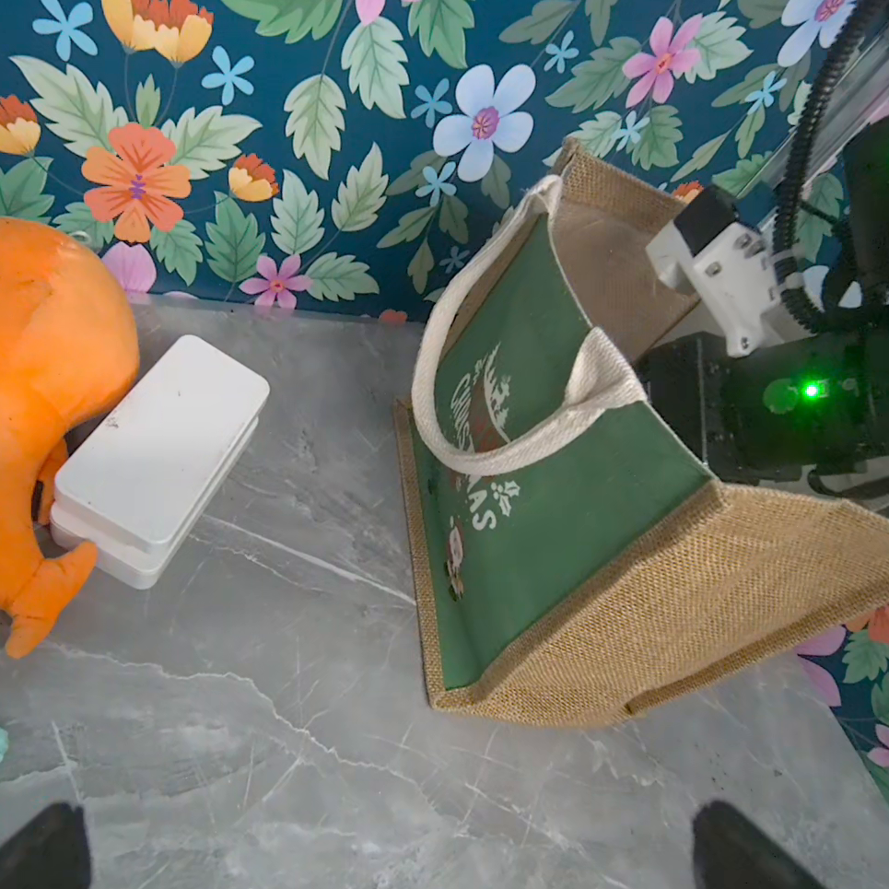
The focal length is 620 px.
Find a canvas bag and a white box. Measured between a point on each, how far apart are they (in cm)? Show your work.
Canvas bag: at (616, 577), depth ≈ 28.9 cm
White box: at (137, 485), depth ≈ 33.4 cm
Gap in the image plane ≈ 24.6 cm
Depth gap = 33.4 − 28.9 = 4.5 cm
Distance = √(gap in the image plane² + depth gap²) = √(24.6² + 4.5²) = 25.0 cm
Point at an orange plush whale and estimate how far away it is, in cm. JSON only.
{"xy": [8, 308], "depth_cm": 31.4}
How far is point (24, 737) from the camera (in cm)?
29.9
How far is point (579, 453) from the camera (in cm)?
29.7
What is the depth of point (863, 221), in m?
0.236
